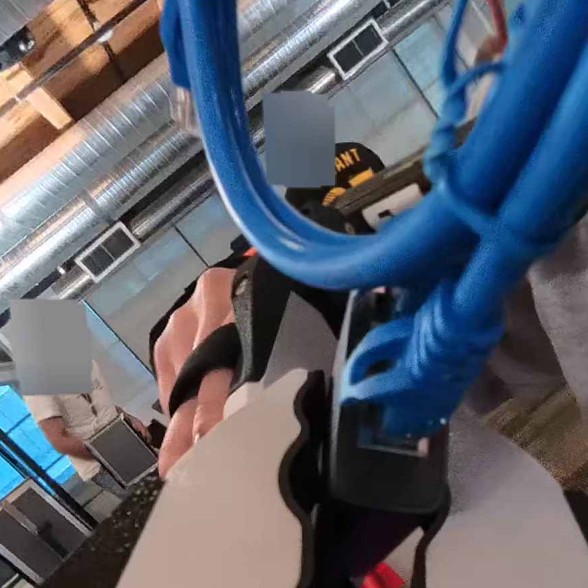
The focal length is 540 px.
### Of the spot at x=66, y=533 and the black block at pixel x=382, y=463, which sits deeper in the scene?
spot at x=66, y=533

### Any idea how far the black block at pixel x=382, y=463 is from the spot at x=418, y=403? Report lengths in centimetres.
1.4

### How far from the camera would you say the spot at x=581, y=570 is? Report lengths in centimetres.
6.5

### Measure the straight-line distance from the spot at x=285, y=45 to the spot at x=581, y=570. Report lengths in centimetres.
582.9

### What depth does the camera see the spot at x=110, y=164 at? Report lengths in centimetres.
502.9

